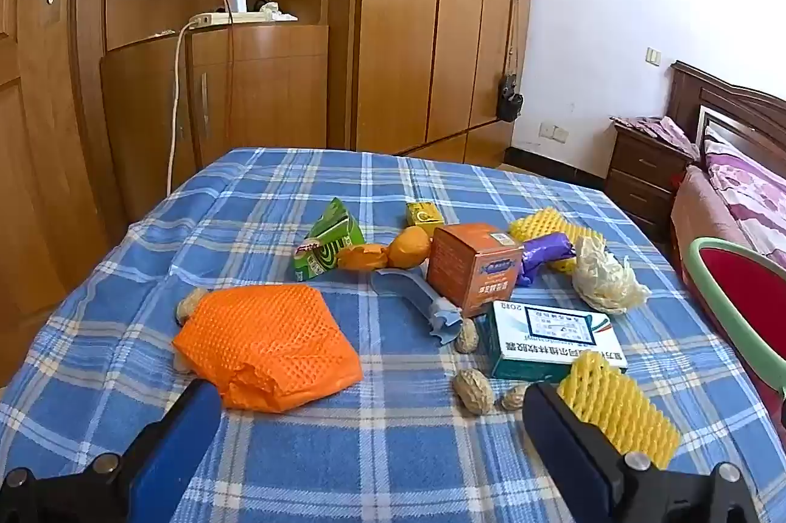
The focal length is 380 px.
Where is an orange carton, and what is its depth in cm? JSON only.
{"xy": [475, 260], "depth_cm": 21.2}
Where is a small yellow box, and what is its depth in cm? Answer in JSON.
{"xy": [421, 213], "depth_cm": 32.7}
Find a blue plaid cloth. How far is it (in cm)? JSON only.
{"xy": [377, 521], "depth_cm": 13.5}
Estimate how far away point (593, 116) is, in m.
1.778
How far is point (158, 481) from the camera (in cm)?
6.5
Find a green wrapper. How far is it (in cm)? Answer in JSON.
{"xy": [336, 230], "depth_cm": 24.3}
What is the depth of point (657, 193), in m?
1.464
